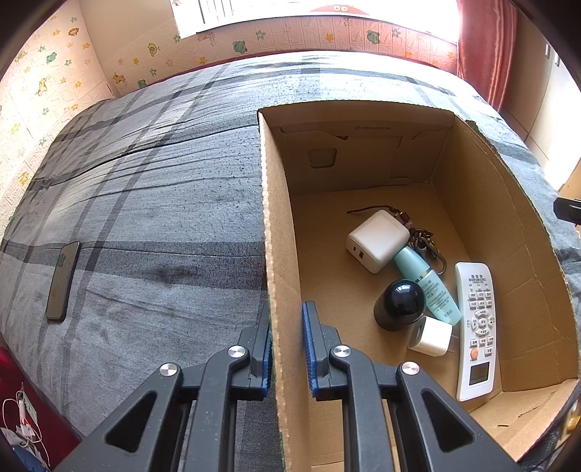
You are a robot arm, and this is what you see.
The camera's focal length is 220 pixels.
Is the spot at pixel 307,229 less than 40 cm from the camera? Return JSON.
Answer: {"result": true}
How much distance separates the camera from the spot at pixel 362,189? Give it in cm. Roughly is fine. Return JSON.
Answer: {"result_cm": 25}
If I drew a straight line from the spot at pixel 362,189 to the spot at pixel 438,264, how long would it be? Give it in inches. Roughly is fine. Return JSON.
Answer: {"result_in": 5}
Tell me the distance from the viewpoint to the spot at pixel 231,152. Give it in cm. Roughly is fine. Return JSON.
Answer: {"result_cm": 32}
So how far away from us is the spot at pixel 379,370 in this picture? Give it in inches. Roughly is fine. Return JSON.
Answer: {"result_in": 3}
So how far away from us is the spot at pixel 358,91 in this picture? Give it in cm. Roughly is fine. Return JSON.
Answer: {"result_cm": 40}
